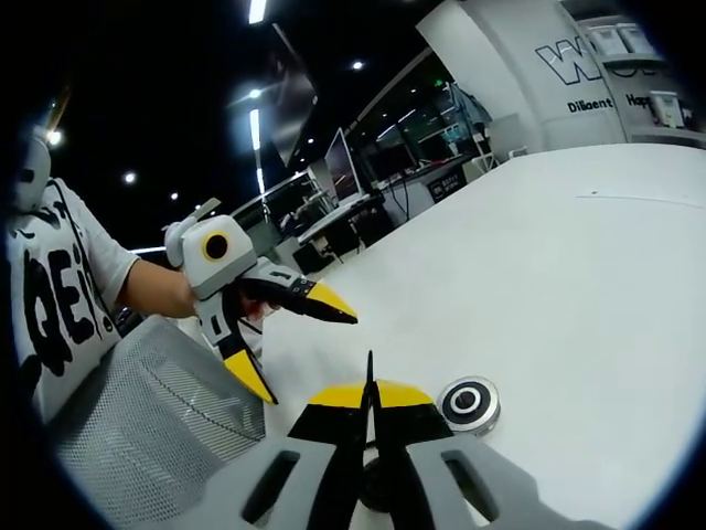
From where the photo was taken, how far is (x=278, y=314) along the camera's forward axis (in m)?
0.507

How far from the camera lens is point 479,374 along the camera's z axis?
14.6 cm

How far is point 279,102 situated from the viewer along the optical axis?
621mm

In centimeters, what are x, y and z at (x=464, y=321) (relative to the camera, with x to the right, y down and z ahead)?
(9.7, 4.9, 20.5)

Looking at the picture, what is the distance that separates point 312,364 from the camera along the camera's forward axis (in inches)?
10.55

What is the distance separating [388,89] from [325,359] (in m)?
4.179

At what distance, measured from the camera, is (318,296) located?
195 mm

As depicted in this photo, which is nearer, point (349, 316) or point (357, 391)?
point (357, 391)

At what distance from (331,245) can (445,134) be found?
2235 mm

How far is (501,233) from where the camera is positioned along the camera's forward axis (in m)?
0.316

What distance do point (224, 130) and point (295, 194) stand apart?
176.0 centimetres

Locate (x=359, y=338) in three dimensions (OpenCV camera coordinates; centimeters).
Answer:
(-0.5, 8.2, 27.3)

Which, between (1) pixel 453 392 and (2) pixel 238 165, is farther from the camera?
(2) pixel 238 165

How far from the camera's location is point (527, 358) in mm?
131

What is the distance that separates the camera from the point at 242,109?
6.912 feet

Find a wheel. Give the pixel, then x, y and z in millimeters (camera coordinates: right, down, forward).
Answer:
(469, 402), at (64, 80, 115)

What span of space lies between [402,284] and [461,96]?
2.225 m

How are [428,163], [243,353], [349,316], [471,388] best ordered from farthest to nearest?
[428,163], [349,316], [243,353], [471,388]
